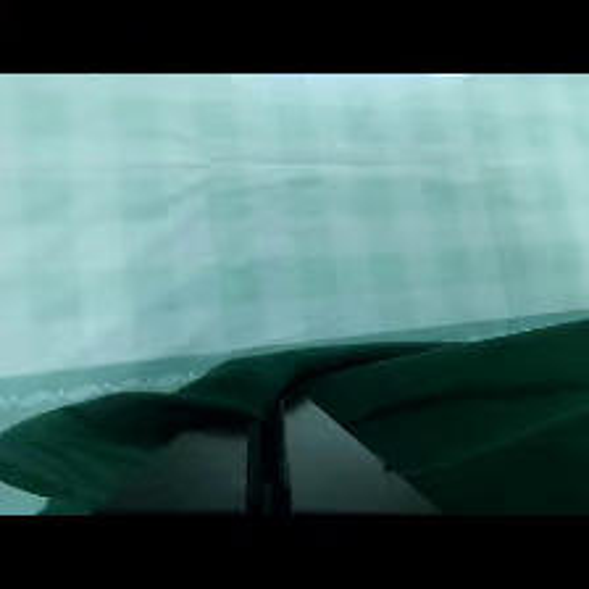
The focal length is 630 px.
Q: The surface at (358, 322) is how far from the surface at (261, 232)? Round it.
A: 5 inches
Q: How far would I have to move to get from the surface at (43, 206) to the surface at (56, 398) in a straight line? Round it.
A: 6 inches
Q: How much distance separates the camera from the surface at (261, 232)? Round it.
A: 22 inches
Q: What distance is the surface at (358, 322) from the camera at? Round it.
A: 23 inches
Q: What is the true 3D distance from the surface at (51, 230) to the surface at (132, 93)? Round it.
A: 6 inches
